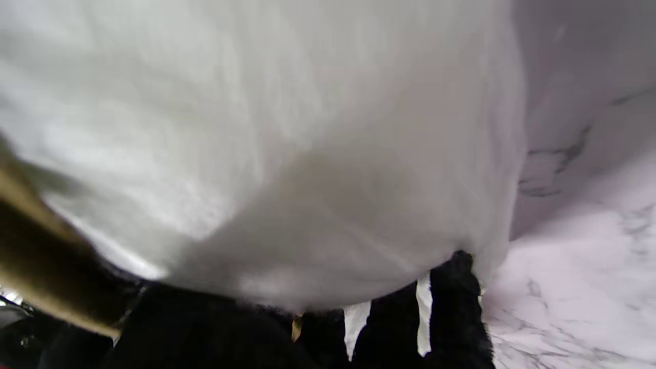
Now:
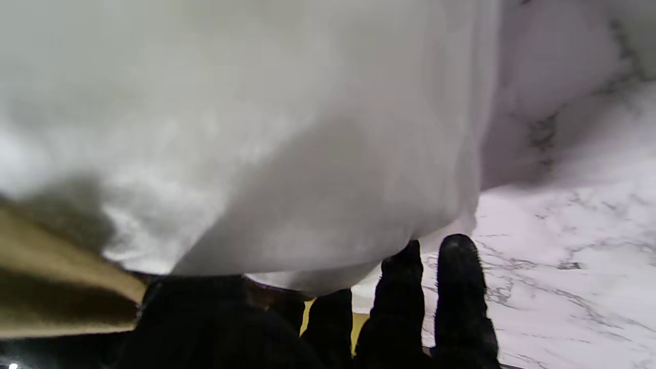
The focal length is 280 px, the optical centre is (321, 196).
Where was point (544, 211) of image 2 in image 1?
[638, 302]
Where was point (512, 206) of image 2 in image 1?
[598, 293]
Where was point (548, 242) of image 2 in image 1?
[642, 335]
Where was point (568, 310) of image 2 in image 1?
out of view
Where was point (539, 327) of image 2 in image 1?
out of view
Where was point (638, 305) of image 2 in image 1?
out of view
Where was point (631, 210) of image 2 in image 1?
out of view
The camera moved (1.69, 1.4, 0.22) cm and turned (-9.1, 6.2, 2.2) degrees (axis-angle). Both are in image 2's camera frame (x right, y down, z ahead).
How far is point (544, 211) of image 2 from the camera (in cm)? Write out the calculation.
In image 1: (638, 302)
Lens distortion: too large to triangulate
Depth by eye ≈ 14.6 cm
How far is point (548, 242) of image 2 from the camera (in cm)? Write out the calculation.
In image 1: (642, 335)
Lens distortion: too large to triangulate
Depth by eye ≈ 16.2 cm
